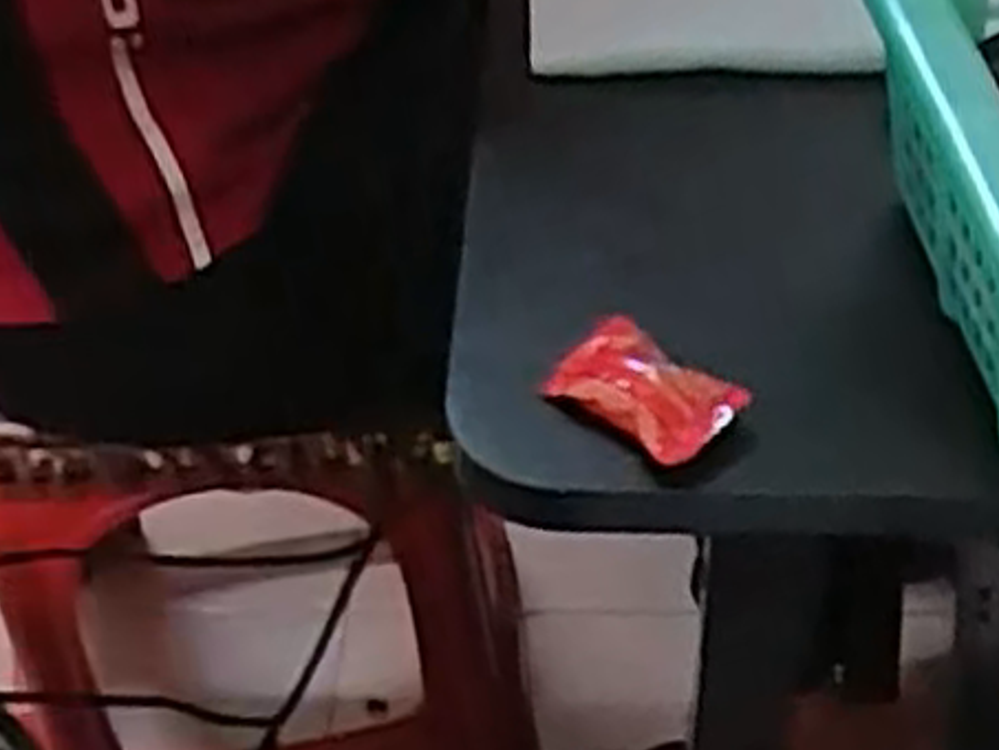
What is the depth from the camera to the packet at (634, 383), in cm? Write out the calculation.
Edge pixels: (571, 346), (720, 437)
Actual size parallel to the image plane ~ 4.2 cm
Size in the image = sqrt((720 - 571)**2 + (437 - 346)**2) = 175 px
Focal length ~ 1600 px
Depth = focal length * actual size / size in the image = 1600 * 4.2 / 175 = 38.4 cm
